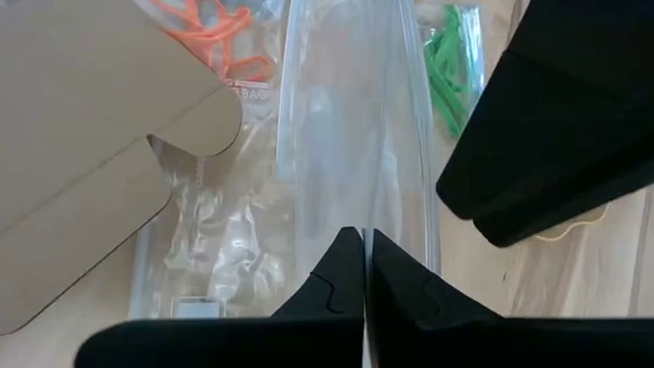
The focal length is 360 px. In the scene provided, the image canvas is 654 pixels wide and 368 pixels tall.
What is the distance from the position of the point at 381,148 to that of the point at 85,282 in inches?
7.45

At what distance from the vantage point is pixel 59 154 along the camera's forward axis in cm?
16.2

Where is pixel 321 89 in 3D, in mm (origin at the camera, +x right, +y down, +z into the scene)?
(-4, -65, 249)

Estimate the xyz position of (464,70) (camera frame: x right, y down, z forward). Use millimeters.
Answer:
(109, -90, 285)

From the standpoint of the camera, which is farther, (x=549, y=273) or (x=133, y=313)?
(x=549, y=273)

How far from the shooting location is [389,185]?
0.798ft

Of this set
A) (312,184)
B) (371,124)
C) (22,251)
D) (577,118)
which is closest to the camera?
(577,118)

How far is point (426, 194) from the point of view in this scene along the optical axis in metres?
0.248

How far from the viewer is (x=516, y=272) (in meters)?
0.248

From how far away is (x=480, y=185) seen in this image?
0.272 feet

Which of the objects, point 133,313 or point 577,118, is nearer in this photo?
point 577,118

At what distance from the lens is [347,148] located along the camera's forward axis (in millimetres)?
242

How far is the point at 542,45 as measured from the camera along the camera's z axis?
0.076 metres

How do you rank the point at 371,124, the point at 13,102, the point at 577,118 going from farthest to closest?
the point at 371,124 → the point at 13,102 → the point at 577,118

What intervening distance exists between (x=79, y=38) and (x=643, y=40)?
231 mm

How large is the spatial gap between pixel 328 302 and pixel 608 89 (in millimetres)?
65

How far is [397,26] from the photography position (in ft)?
0.907

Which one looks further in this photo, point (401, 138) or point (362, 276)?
point (401, 138)

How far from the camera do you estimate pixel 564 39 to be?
0.236 ft

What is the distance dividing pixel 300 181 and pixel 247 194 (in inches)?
1.31

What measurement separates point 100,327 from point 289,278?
98 mm

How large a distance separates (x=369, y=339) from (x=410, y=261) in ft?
0.076

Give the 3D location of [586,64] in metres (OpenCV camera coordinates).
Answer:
(0.049, -0.023, 0.067)
